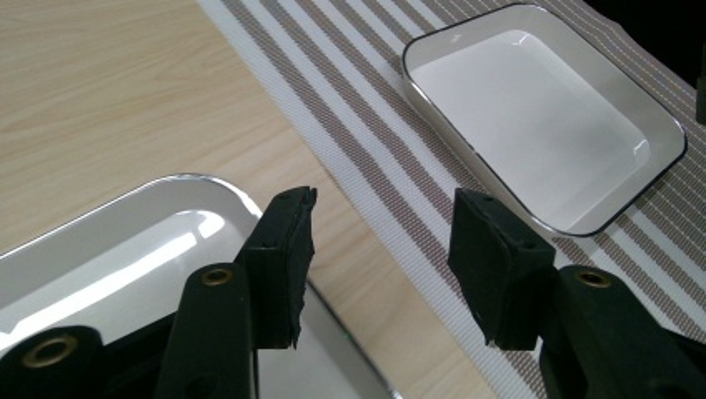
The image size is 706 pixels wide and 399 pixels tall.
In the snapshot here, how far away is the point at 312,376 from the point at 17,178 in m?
0.157

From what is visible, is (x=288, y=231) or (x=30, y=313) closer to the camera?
(x=288, y=231)

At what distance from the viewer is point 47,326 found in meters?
0.133

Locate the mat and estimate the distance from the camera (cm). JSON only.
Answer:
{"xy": [358, 142], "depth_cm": 20.3}

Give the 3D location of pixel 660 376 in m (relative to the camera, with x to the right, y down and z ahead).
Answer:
(0.041, 0.024, 0.048)

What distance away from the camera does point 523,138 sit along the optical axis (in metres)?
0.230

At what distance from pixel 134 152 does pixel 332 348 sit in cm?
13.4

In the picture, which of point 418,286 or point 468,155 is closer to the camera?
point 418,286

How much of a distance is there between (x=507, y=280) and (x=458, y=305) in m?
0.104

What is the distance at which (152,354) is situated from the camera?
0.215ft

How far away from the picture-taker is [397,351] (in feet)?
0.518

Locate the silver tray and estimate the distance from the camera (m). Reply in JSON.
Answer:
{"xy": [125, 250], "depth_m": 0.150}

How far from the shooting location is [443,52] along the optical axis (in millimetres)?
252

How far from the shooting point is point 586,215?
209 millimetres

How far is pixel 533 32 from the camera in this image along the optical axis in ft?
0.932

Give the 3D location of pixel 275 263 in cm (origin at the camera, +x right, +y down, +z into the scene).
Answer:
(-1.6, 1.3, 7.4)

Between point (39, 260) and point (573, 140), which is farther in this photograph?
point (573, 140)

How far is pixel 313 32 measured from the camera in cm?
23.9

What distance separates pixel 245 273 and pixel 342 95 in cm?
16.6
